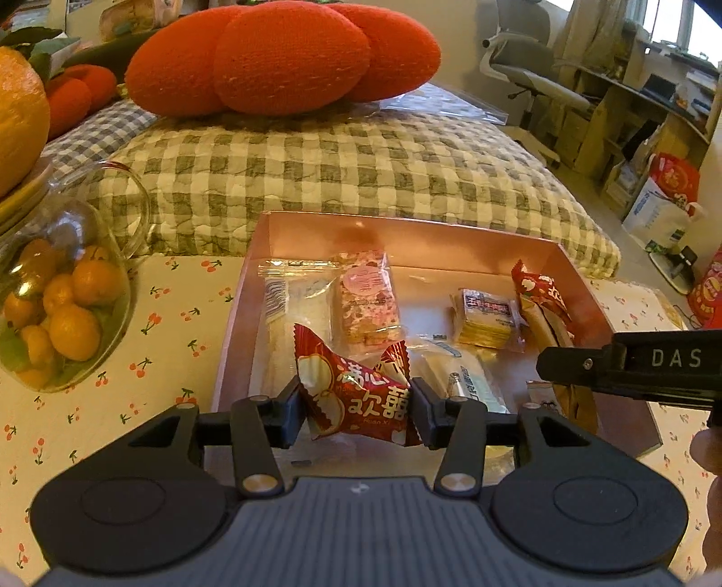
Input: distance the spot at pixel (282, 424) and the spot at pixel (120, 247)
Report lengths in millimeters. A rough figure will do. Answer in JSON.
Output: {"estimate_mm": 199}
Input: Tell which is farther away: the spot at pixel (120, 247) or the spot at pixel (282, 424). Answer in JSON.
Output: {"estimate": "spot at pixel (120, 247)"}
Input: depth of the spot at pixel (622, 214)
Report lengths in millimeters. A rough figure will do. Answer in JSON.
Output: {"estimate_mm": 1143}
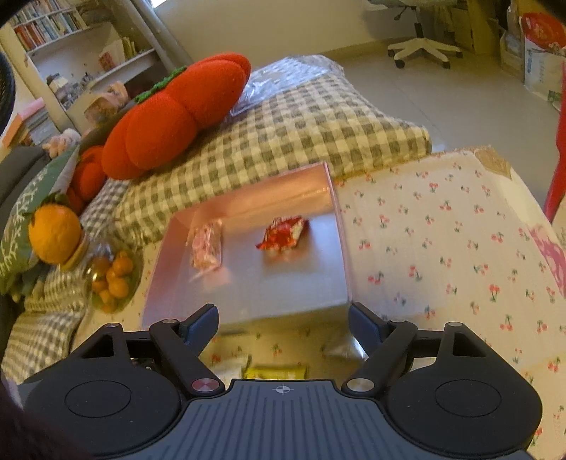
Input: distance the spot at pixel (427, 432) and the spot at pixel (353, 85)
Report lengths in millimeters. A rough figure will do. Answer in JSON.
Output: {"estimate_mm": 1623}
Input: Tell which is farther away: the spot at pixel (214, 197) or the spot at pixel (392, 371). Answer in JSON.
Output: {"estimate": "spot at pixel (214, 197)"}
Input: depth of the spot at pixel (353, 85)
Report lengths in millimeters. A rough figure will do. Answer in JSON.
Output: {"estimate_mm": 1290}
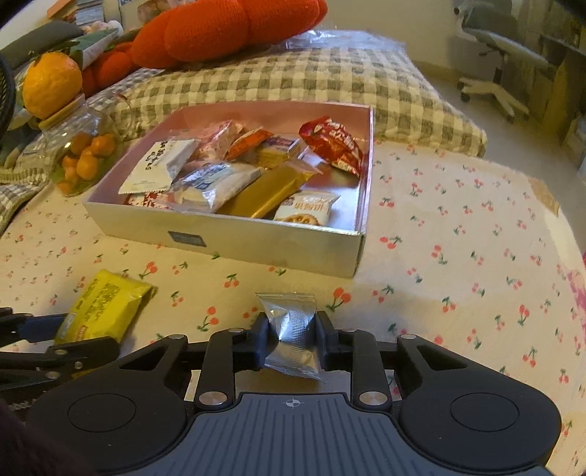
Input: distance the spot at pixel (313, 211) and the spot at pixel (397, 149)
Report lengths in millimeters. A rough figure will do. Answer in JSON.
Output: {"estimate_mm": 159}
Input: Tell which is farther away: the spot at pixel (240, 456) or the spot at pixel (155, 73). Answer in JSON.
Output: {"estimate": "spot at pixel (155, 73)"}
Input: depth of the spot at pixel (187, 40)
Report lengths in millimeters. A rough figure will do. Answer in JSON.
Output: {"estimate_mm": 282}
